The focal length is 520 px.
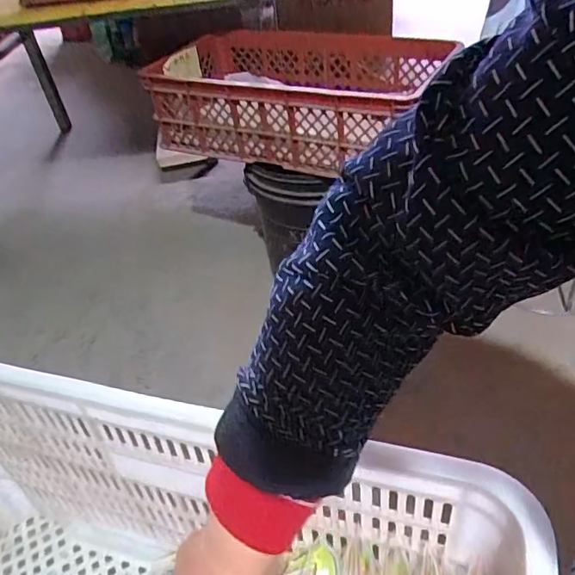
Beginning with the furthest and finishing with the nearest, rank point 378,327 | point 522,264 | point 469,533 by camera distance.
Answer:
point 469,533 > point 378,327 > point 522,264

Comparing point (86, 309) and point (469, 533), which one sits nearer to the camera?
point (469, 533)

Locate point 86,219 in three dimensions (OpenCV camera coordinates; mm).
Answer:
(-677, -227, 1763)

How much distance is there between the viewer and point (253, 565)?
350 mm

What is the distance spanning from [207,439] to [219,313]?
3.686 feet

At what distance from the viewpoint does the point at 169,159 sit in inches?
74.58

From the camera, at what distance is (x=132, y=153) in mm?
2224

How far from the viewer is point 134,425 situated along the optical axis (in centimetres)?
43.8

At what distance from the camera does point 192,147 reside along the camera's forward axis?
122.8cm

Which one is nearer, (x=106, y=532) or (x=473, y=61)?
(x=473, y=61)

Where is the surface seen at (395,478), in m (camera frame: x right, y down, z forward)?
(0.076, 0.135, 0.370)

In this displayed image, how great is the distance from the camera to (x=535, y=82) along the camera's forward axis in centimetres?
20.7

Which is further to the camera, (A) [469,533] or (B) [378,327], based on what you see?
(A) [469,533]

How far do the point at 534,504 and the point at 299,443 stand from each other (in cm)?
15.8

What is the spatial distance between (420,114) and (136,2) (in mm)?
1212

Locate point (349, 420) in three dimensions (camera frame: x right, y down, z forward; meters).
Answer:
(0.038, 0.081, 0.319)

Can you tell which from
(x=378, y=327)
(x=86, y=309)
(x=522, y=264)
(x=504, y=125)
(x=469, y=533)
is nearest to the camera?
(x=504, y=125)

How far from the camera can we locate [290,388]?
1.029 feet

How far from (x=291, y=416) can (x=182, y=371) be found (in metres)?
1.057

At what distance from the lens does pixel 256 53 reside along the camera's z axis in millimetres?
1330

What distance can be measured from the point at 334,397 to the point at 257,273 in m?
1.338

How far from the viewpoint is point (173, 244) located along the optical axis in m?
1.622

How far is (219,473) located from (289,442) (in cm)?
5.9
